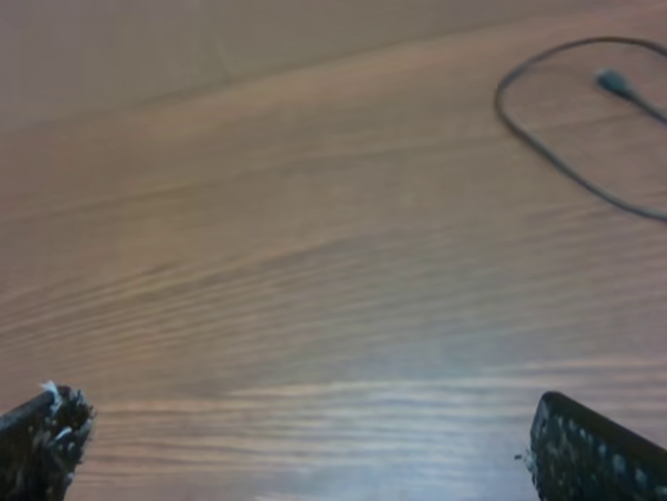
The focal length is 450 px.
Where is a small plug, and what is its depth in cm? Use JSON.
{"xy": [612, 81], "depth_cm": 39.3}
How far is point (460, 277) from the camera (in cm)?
32.7
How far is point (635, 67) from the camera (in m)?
0.400
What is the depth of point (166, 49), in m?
0.512
